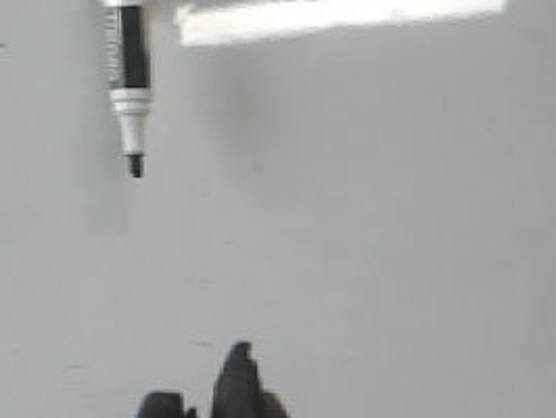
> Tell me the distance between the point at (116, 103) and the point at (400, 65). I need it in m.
0.109 m
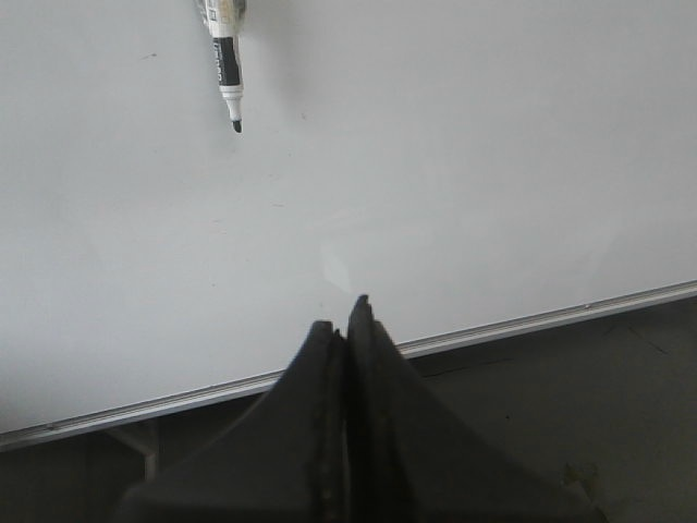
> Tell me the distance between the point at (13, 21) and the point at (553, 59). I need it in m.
0.354 m
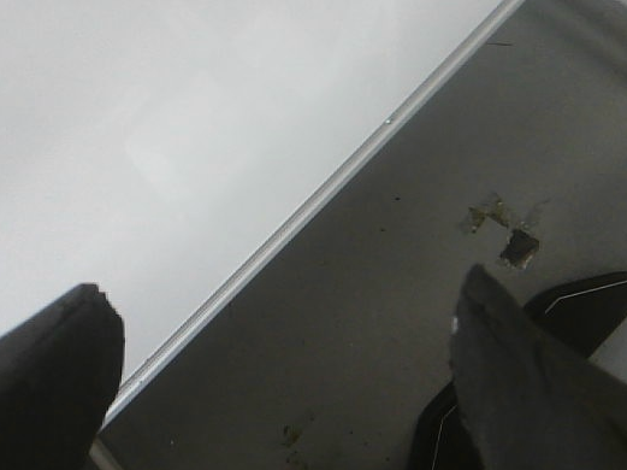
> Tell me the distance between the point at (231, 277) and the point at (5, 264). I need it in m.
0.162 m
